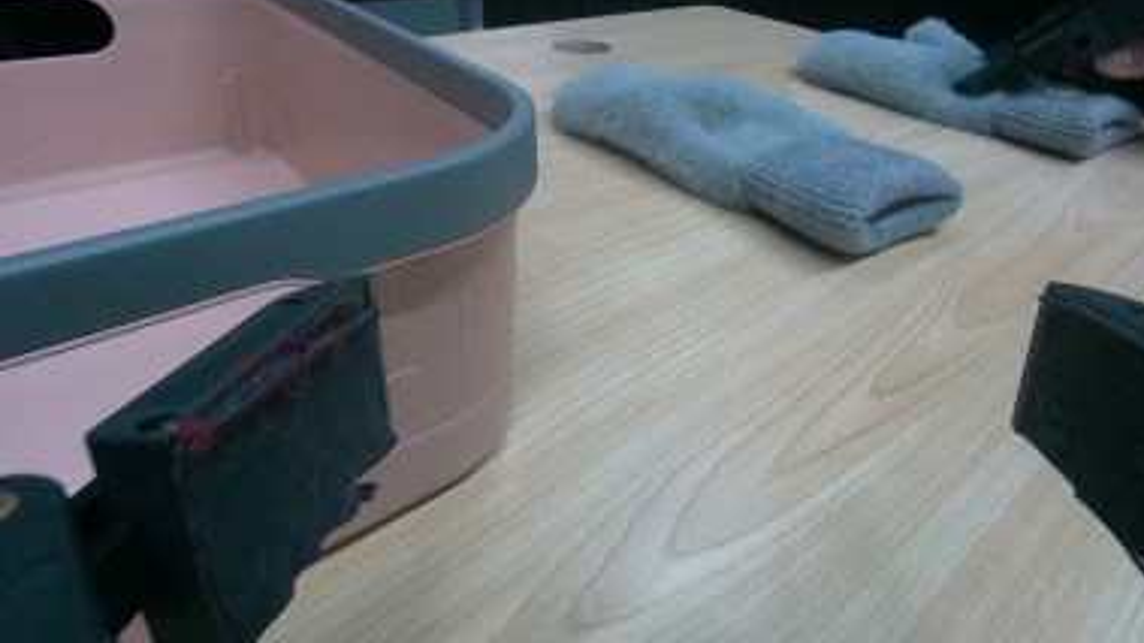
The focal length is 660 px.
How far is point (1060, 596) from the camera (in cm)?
14.9
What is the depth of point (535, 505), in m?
0.163
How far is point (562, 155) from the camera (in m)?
0.351
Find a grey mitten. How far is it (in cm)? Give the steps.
Pixel: (901, 73)
Endpoints: (824, 34), (1134, 135)
Span in pixels = sqrt((1134 - 824)^2 + (135 - 34)^2) = 326 px
Physical span: about 21.3 cm
Depth = focal length * physical span / span in pixels = 660 * 21.3 / 326 = 43.1 cm
